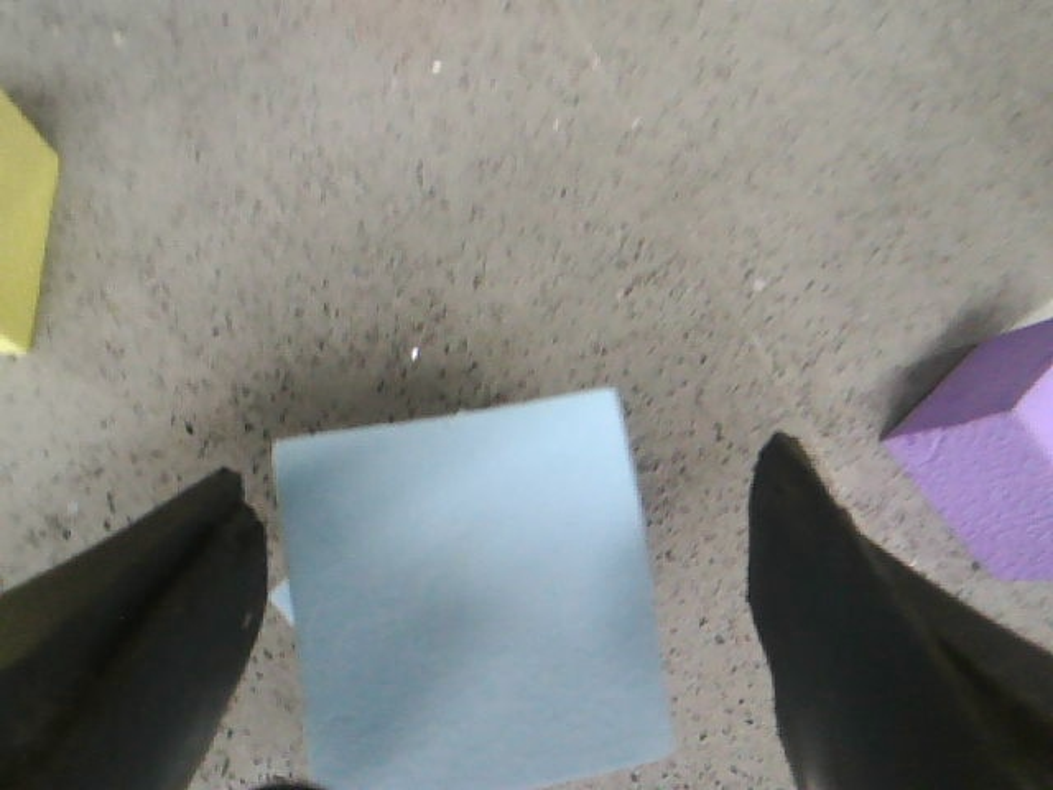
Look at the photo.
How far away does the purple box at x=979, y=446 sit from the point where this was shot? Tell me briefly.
9 inches or so.
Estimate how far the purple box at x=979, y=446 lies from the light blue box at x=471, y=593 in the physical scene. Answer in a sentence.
That's roughly 7 inches.
